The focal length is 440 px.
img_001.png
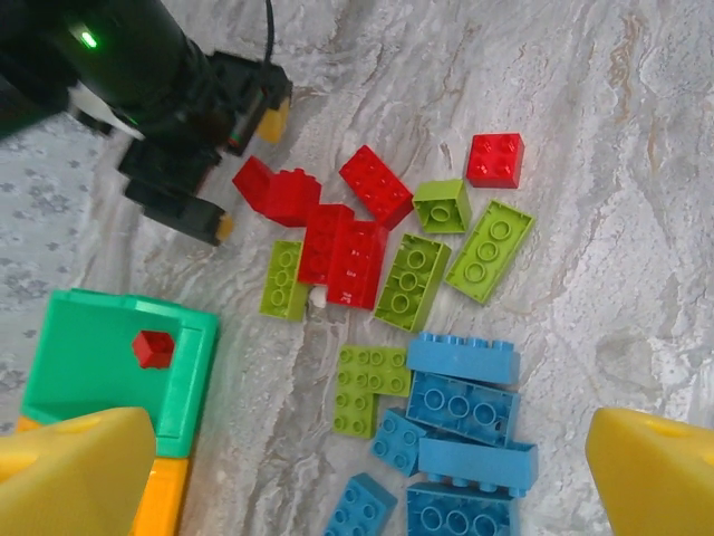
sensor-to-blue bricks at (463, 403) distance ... 10.6 in
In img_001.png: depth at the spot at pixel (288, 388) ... 14.1 in
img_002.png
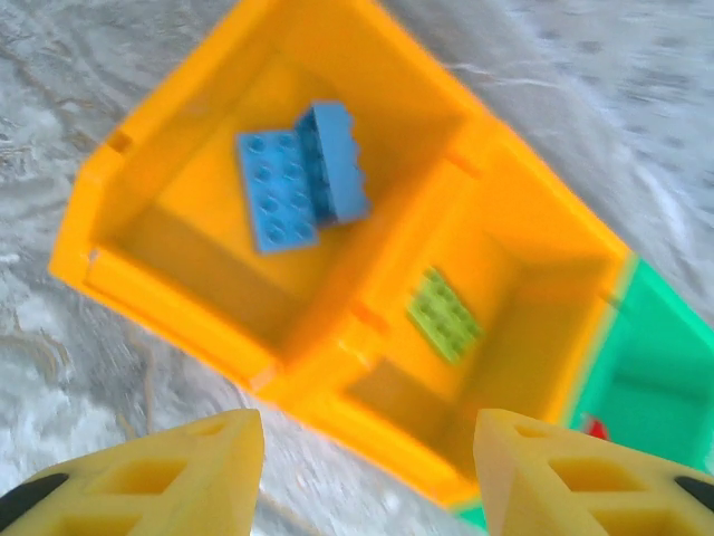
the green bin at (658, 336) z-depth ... 11.5 in
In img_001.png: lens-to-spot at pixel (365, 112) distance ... 14.8 in
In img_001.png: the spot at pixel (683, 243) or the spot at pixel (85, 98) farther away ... the spot at pixel (85, 98)
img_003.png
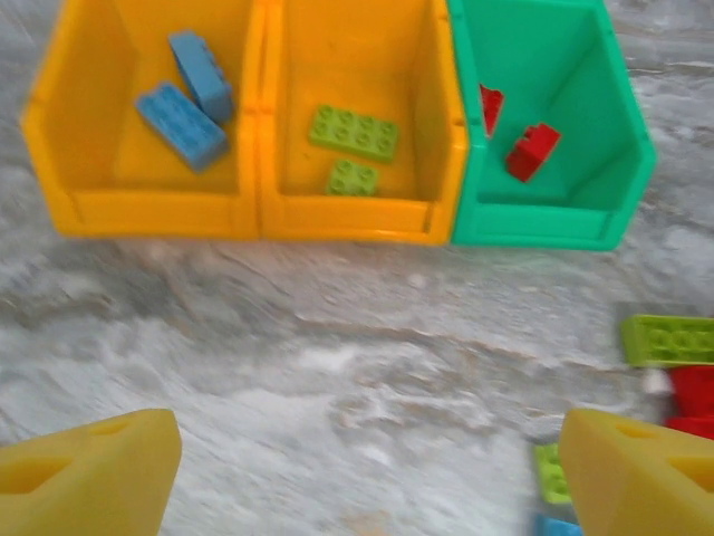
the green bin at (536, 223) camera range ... 11.3 in
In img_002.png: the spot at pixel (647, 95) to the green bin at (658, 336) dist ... 7.8 in
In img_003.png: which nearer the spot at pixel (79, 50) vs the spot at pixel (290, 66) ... the spot at pixel (79, 50)
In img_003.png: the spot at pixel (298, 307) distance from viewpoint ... 11.4 in
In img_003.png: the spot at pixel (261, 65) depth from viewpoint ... 10.3 in
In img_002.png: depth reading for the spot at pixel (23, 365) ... 8.1 in
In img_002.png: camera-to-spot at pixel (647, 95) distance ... 13.8 in
